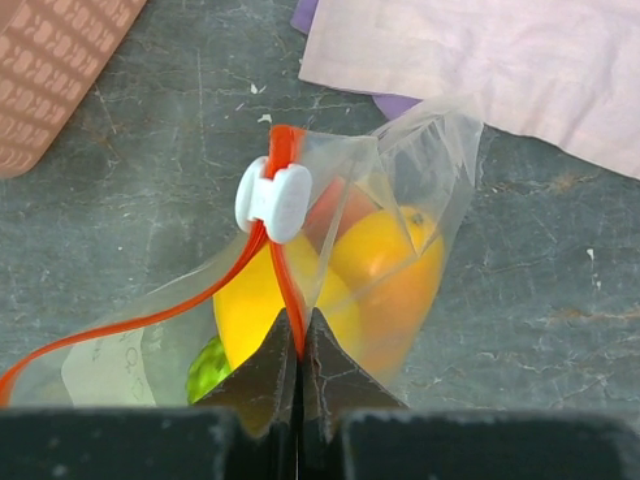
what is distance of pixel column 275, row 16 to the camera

That's 40.0 centimeters.

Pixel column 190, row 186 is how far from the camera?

That's 39.9 centimeters.

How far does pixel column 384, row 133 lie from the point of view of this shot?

Estimated at 39.0 centimeters.

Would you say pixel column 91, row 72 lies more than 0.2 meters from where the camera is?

Yes.

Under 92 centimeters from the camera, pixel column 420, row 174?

Yes.

